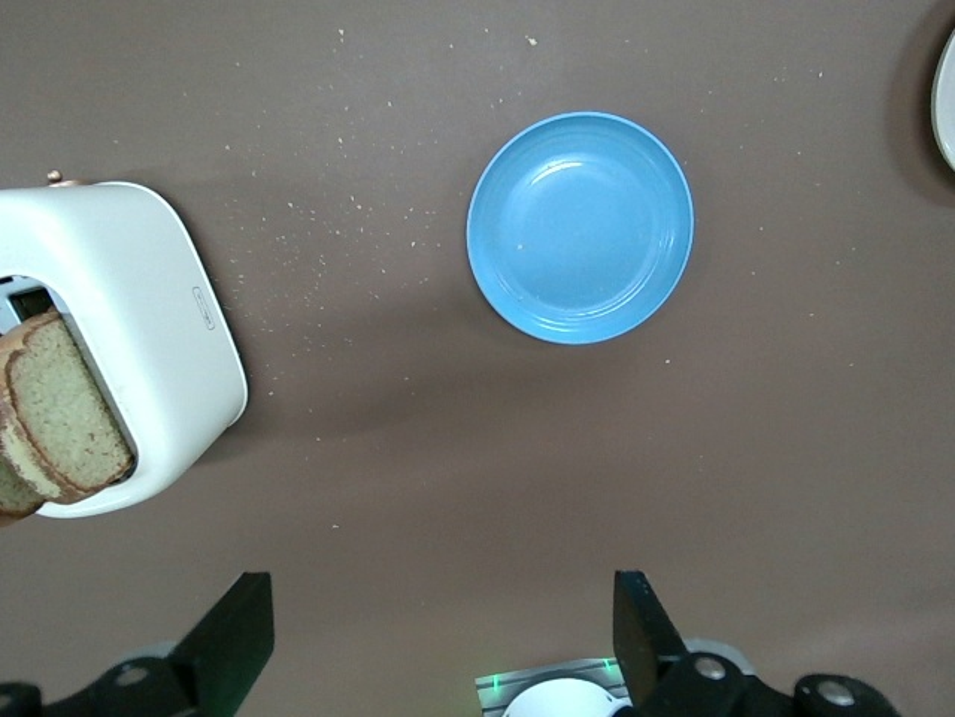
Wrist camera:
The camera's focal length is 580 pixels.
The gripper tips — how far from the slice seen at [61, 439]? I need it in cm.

29.6

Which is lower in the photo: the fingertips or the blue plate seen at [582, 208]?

The fingertips.

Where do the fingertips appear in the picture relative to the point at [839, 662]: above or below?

Above.

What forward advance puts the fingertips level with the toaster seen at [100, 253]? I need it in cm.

21.9

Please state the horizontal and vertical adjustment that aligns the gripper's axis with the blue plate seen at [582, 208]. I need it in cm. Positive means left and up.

-9.8, +16.9

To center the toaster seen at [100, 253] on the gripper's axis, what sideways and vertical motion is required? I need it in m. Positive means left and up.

+0.239, +0.116

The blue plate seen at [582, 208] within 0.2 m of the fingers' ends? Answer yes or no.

No.

